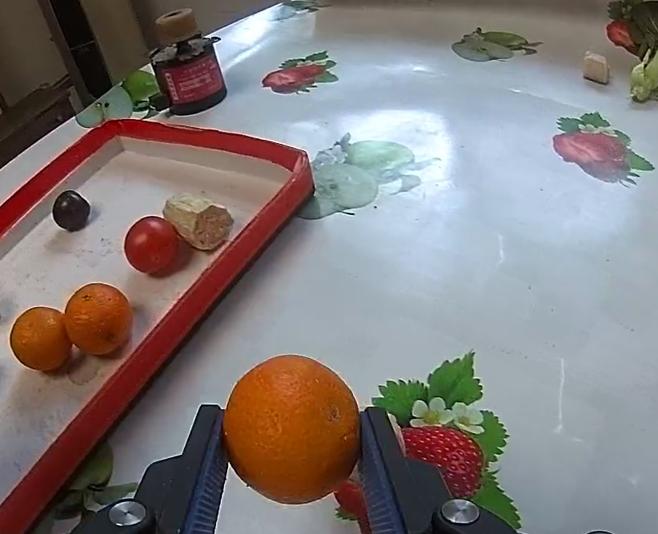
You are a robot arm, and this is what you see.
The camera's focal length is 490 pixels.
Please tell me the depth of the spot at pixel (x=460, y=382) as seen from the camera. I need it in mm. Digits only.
201

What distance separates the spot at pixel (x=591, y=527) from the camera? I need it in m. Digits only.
0.148

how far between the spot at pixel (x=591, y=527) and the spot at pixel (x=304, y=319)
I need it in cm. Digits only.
16.0

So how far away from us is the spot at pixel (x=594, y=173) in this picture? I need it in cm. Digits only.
28.3

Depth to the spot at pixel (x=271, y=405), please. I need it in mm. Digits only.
105

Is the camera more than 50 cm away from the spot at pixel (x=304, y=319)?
No

